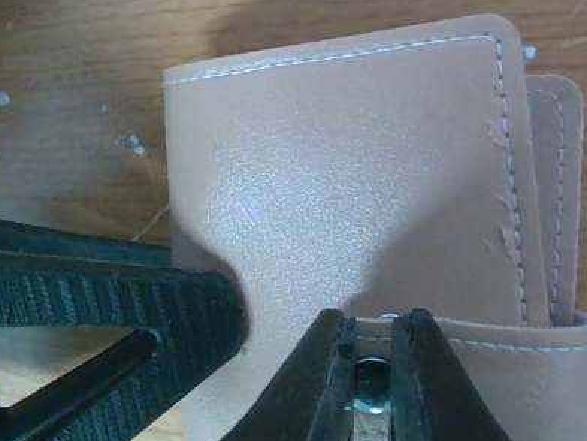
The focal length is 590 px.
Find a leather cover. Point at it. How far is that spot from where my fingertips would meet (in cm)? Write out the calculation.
Where the fingertips would meet: at (380, 334), depth: about 9.6 cm
Leather cover: at (366, 175), depth: about 9.8 cm
Forward = object depth - fingertip depth = 9.8 - 9.6 = 0.2 cm
Right of the fingertips: about -0.2 cm
Down from the fingertips: about -2.6 cm
Total distance = sqrt(forward^2 + right^2 + down^2) = sqrt(0.2^2 + (-0.2)^2 + (-2.6)^2) = 2.6 cm
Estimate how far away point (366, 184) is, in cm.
9.8
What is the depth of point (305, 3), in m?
0.121
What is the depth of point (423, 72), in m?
0.093
